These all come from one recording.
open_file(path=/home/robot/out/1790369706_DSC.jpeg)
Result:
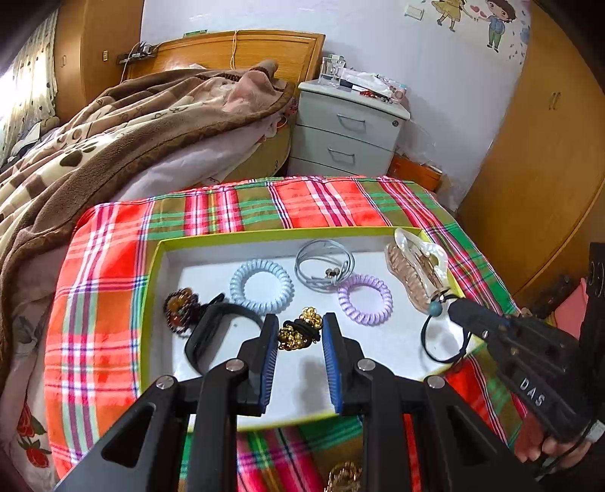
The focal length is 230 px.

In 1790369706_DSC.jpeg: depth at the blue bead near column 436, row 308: 15.6cm
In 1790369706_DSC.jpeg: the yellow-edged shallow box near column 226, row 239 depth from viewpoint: 19.7cm
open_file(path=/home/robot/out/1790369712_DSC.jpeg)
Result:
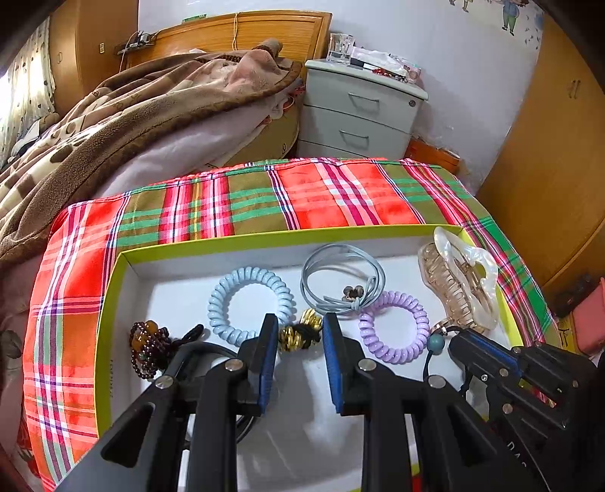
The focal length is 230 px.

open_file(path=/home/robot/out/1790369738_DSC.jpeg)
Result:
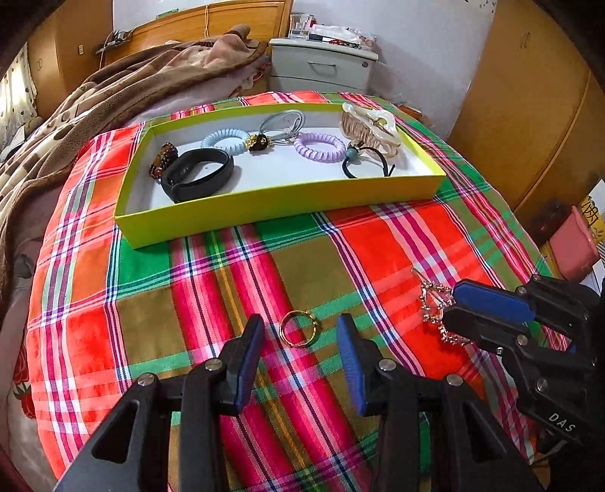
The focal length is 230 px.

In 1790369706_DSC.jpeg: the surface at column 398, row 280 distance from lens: 22.9cm
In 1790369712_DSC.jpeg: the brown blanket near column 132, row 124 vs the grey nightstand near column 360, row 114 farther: the grey nightstand
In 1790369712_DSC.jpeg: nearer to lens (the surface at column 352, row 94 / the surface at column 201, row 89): the surface at column 201, row 89
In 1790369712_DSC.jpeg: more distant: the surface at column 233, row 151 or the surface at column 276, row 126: the surface at column 276, row 126
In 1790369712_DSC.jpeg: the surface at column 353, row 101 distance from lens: 61.0cm
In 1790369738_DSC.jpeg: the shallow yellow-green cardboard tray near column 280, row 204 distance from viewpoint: 15.3cm
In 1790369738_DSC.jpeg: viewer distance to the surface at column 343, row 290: 14.1cm
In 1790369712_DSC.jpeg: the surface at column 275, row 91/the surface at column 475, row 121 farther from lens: the surface at column 475, row 121
